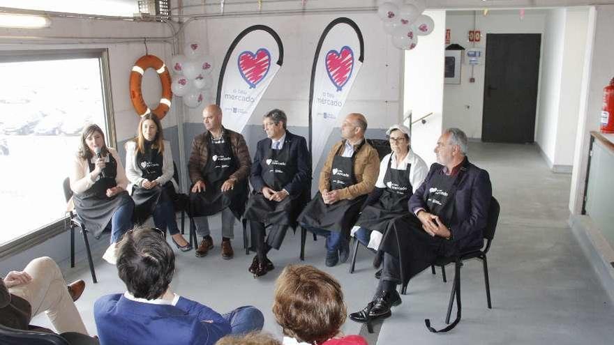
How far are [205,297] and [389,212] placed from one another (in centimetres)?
142

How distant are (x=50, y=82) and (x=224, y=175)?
5.16ft

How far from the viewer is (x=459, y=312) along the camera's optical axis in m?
3.35

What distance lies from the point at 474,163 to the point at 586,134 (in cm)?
316

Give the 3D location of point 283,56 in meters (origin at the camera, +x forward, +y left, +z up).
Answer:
(5.27, 0.23, 1.14)

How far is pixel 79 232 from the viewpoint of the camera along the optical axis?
4520 mm

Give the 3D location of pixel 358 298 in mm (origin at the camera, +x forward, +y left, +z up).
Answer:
(3740, -357, -880)

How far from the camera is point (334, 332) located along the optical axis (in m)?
1.67

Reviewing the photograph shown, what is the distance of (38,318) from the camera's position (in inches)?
139

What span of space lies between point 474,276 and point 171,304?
2791mm

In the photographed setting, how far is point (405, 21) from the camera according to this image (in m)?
4.49

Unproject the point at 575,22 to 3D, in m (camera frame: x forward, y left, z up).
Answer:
(7.08, -3.54, 1.98)

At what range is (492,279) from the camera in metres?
3.99

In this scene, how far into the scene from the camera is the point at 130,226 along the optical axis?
4.15 metres

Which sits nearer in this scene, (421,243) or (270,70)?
(421,243)

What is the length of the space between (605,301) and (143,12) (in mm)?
4694

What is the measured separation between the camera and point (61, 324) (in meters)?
2.83

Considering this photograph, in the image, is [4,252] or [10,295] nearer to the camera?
[10,295]

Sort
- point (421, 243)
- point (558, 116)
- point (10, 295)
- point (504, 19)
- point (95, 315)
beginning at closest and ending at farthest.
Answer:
1. point (95, 315)
2. point (10, 295)
3. point (421, 243)
4. point (558, 116)
5. point (504, 19)

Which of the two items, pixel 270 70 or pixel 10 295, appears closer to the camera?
pixel 10 295

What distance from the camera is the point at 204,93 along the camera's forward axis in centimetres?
561

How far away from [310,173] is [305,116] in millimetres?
981

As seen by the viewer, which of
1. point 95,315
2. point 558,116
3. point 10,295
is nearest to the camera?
point 95,315
